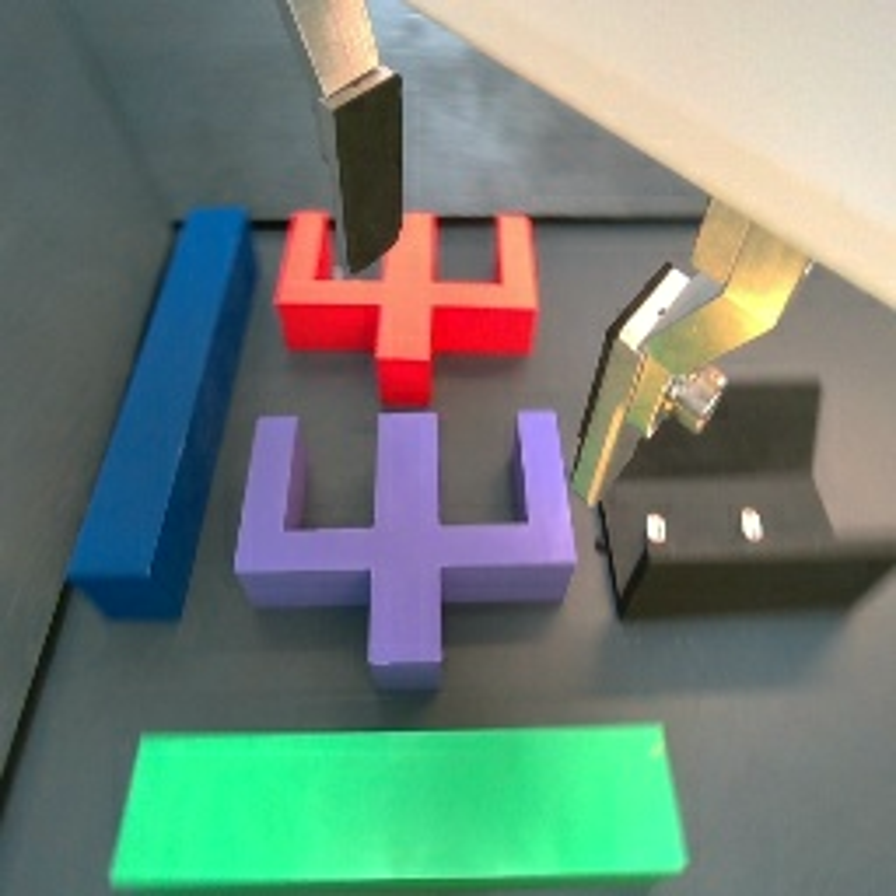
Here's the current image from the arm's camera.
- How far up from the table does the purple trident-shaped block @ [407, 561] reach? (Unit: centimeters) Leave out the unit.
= 3.0
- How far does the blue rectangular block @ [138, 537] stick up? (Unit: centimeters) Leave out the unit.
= 3.8
